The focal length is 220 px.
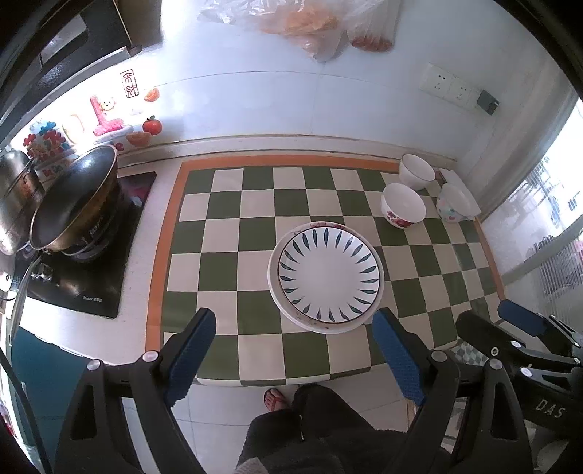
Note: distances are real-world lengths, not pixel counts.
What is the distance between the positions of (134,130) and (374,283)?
2.333 ft

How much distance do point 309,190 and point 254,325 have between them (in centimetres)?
32.4

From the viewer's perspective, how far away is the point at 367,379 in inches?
36.59

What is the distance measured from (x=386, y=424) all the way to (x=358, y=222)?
1089 mm

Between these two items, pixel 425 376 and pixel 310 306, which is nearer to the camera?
pixel 425 376

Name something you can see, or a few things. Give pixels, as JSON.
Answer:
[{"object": "steel pot", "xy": [15, 200]}, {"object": "wok", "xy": [72, 203]}]

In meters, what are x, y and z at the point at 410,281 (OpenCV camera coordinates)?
(0.259, 0.077, 0.430)

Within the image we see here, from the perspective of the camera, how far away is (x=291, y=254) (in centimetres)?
39.2

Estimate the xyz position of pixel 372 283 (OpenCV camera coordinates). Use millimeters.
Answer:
(144, 65, 371)

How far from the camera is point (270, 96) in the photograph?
0.445 m

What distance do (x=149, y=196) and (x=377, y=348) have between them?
24.40 inches

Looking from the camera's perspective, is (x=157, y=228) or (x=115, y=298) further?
(x=157, y=228)

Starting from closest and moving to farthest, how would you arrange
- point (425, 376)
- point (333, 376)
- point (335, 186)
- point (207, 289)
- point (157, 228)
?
point (425, 376), point (333, 376), point (207, 289), point (157, 228), point (335, 186)

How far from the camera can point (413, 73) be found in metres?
0.359

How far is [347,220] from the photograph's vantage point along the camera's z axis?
48.7 centimetres

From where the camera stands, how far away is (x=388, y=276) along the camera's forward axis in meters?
0.432

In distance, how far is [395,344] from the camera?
3.49 inches

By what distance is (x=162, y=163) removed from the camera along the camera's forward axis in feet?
1.752
